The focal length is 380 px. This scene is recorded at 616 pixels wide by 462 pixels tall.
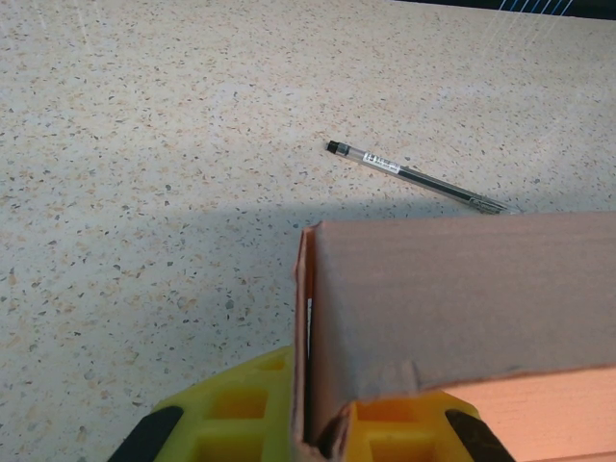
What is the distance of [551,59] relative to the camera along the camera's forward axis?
427 mm

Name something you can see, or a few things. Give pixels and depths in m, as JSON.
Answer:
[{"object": "side wall", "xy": [462, 298], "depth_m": 0.070}]

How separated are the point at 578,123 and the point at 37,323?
1.486 feet

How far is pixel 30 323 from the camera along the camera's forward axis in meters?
0.17

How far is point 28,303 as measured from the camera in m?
0.17

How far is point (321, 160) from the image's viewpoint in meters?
0.26

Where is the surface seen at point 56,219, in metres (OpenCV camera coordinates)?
(-0.135, -0.006, 0.199)

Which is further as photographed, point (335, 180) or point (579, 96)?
point (579, 96)

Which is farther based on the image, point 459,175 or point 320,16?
point 320,16

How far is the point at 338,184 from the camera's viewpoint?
0.25m

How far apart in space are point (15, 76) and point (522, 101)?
1.385 feet

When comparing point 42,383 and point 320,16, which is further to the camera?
point 320,16

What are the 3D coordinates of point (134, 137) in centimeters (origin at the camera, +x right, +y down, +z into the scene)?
(-11.3, -6.1, 24.2)

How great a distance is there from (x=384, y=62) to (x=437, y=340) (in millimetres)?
345

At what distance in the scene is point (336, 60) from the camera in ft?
1.11

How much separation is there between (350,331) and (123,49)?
317 mm

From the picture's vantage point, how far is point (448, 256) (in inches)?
3.13

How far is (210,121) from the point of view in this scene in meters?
0.26
